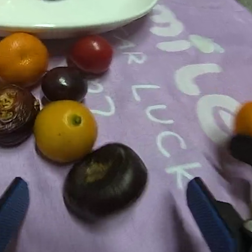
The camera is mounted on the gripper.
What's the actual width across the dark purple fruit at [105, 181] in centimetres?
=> 4.5
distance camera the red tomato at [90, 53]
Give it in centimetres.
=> 15.9
